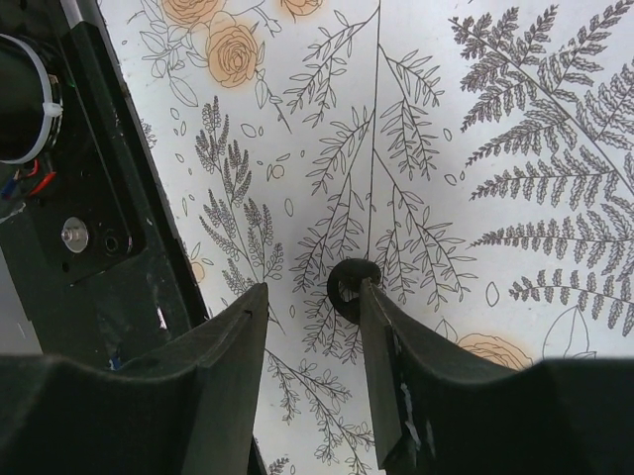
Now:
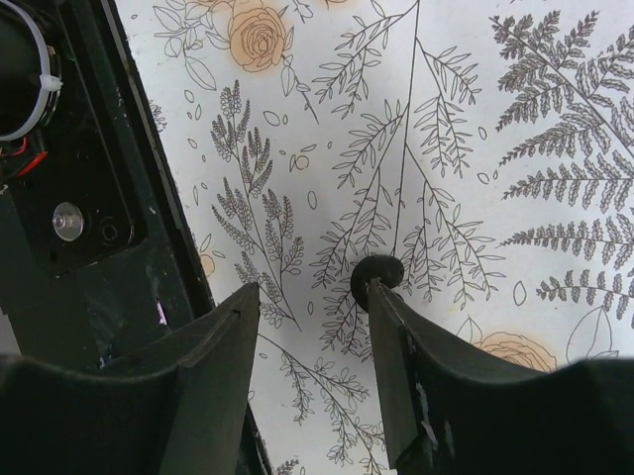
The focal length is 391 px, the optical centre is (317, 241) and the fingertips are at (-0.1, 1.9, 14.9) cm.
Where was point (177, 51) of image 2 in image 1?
[162, 72]
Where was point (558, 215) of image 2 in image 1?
[527, 214]
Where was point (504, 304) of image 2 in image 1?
[478, 305]
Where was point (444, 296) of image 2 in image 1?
[418, 298]
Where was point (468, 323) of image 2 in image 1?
[442, 324]
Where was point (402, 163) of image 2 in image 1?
[371, 168]
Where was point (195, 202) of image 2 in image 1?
[185, 213]
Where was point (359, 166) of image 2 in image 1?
[330, 173]
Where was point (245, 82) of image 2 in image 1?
[223, 97]
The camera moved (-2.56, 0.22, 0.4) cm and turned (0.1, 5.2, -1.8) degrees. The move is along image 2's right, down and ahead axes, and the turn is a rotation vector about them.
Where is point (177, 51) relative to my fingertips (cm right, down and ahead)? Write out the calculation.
In image 1: (162, 72)
Lens distortion: small
With the camera's turn undone = (162, 72) rotated by (-0.1, -5.2, 1.8) degrees = (125, 60)
Shift in x = 125 - 177 = -52 px
Pixels from centre = 125 - 317 = -192 px
Depth = (focal length · move right - pixels from centre · move ahead) / shift = (391 · (-2.56) - (-192) · 0.4) / (-52) = (-1000.96 - (-76.8)) / (-52) = -924.16 / (-52) = 17.8 cm
Right of the camera ≈ -6.4 cm
Down from the camera ≈ -8.8 cm
From the fingertips = (right, down, depth) - fingertips = (-6.4, -8.8, 17.8) - (-0.1, 1.9, 14.9) = (-6.3, -10.7, 2.9) cm
Would closing now pinch that exact spot? no
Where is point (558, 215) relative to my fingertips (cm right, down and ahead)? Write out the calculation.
In image 1: (527, 214)
Lens distortion: small
With the camera's turn undone = (527, 214) rotated by (-0.1, -5.2, 1.8) degrees = (484, 222)
Shift in x = 484 - 558 = -74 px
Pixels from centre = 484 - 317 = 167 px
Depth = (focal length · move right - pixels from centre · move ahead) / shift = (391 · (-2.56) - 167 · 0.4) / (-74) = (-1000.96 - 66.8) / (-74) = -1067.76 / (-74) = 14.4 cm
Right of the camera ≈ 9.0 cm
Down from the camera ≈ -1.0 cm
From the fingertips = (right, down, depth) - fingertips = (9.0, -1.0, 14.4) - (-0.1, 1.9, 14.9) = (9.1, -2.9, -0.5) cm
Would closing now pinch that exact spot? no
